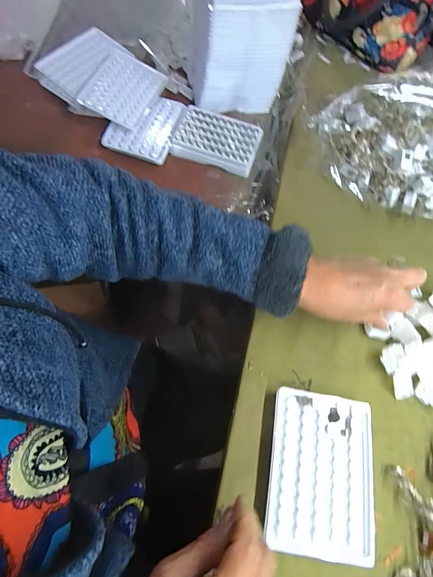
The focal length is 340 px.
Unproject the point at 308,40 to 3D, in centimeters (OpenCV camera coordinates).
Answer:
(17.2, -46.3, 62.5)

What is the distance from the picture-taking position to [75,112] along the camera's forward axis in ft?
1.696

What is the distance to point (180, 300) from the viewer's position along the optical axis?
1120 mm

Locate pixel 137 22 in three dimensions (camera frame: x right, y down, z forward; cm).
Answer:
(-14.2, -47.6, 60.0)

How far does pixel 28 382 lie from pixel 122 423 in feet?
0.706

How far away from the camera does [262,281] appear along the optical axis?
0.314m

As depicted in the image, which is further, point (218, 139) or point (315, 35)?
point (315, 35)

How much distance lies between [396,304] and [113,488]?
0.340 meters

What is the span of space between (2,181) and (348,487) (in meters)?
0.388

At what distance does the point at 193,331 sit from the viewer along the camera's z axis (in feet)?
3.686

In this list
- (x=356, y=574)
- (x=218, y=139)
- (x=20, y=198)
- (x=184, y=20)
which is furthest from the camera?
(x=184, y=20)

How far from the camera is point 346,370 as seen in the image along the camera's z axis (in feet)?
1.189

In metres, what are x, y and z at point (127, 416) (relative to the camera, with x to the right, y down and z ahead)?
(-0.116, 0.168, 0.440)

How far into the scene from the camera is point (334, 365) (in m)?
0.362

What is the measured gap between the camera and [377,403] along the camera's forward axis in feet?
1.159

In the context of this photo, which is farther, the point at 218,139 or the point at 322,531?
the point at 218,139

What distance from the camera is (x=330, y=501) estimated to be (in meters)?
0.302

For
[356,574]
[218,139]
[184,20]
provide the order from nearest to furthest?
[356,574] < [218,139] < [184,20]

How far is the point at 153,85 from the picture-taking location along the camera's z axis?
21.02 inches

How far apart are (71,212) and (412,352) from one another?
359 millimetres

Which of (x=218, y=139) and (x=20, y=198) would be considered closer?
(x=20, y=198)

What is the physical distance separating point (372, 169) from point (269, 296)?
0.272m

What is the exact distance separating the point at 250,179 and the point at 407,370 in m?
0.335
